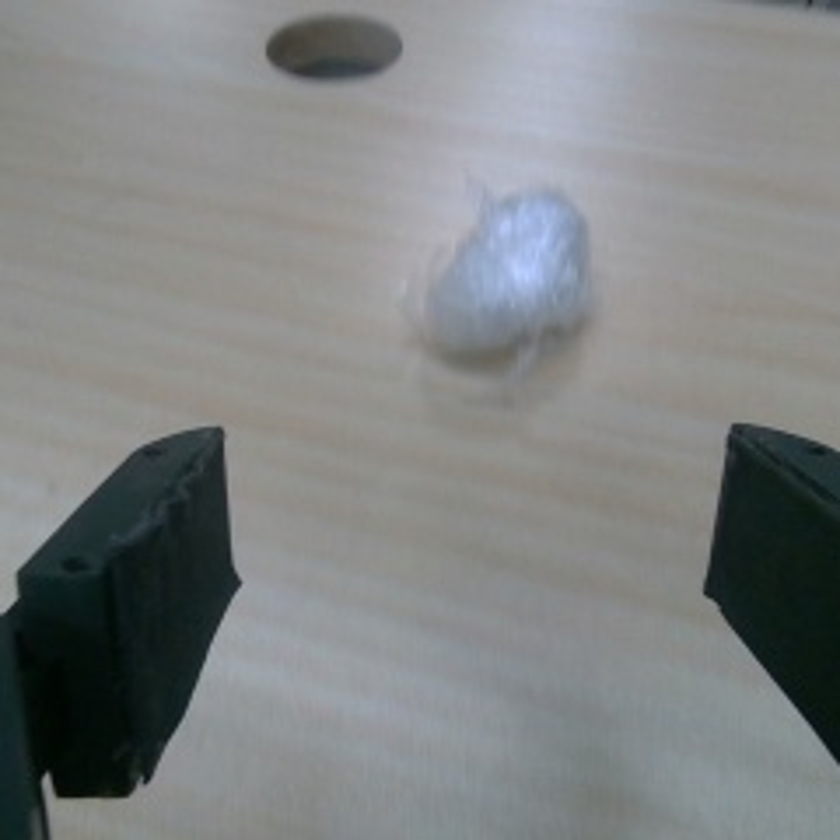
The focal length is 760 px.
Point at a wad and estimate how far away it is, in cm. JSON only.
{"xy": [509, 271], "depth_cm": 18.5}
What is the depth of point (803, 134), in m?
0.245
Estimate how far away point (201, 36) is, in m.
0.279
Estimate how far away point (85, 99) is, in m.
0.254
